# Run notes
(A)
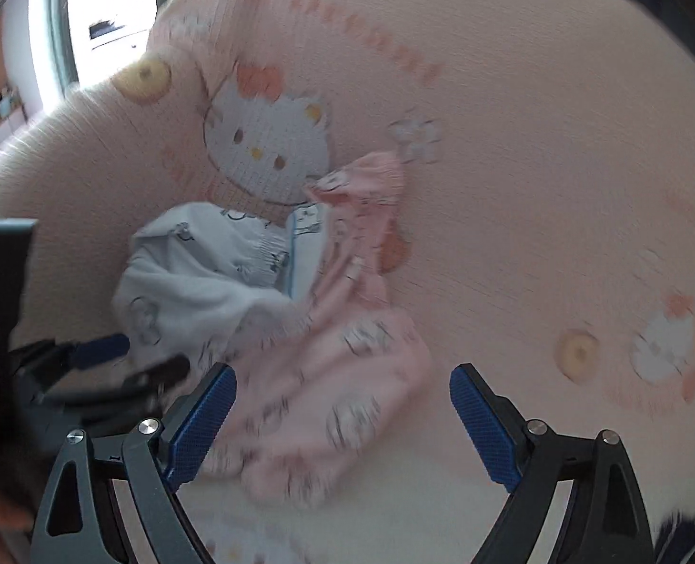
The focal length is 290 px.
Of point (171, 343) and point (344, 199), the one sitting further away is point (344, 199).
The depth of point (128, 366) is 16.1 centimeters.
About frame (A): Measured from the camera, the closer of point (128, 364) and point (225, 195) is point (128, 364).
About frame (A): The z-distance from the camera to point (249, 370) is 19.1 centimeters.
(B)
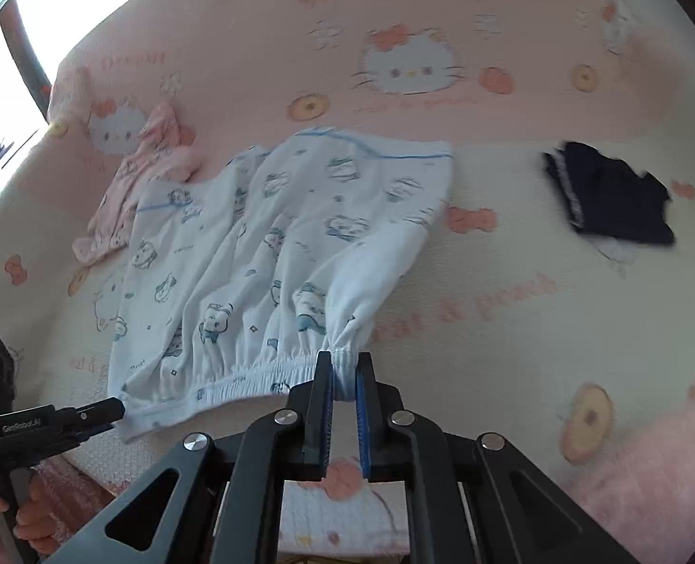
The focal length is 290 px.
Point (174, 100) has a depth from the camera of 36.7 centimeters.
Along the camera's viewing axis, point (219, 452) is 7.0 centimeters out.
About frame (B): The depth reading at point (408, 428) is 7.6 centimeters.
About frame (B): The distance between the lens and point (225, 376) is 18.5 centimeters.
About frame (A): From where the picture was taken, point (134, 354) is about 16.4 centimeters away.
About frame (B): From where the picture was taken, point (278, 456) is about 6.8 centimeters away.
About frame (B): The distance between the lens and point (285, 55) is 34.8 centimeters.
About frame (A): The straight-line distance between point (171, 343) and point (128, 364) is 4.8 centimeters.
